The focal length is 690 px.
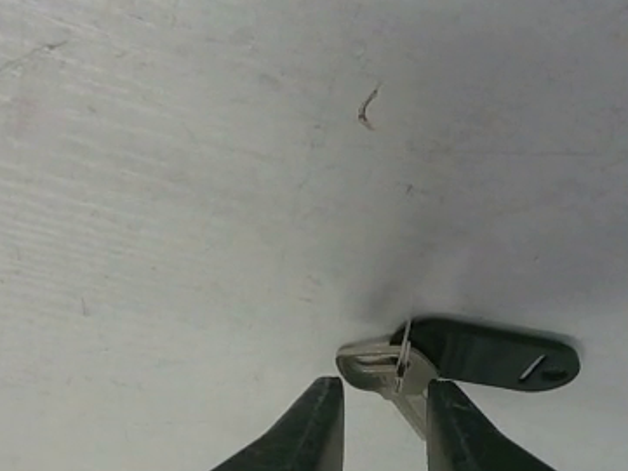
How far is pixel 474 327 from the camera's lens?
15.8 centimetres

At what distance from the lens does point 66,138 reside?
5.06 inches

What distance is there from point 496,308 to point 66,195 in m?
0.093

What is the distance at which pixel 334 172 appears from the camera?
0.129m

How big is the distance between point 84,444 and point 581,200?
16.6cm

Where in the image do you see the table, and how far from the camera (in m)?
(105, 146), 0.129 m

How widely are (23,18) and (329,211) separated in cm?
6.0

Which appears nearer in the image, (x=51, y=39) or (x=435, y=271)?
(x=51, y=39)

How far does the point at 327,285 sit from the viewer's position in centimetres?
15.2

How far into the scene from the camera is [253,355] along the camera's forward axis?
6.85 inches

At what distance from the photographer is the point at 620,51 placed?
10.6 cm

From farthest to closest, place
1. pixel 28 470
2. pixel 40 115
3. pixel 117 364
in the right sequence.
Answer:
pixel 28 470
pixel 117 364
pixel 40 115

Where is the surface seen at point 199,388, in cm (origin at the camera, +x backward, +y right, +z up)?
(-18.7, -3.1, -4.2)

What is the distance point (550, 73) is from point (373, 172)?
0.036 meters

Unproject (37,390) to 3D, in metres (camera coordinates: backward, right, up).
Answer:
(-0.192, -0.075, -0.042)

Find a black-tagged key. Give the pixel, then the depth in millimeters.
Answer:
(493, 355), 161 millimeters

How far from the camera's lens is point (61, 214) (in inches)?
5.61

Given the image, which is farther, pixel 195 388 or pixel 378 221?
pixel 195 388

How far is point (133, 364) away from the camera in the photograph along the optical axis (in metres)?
0.180
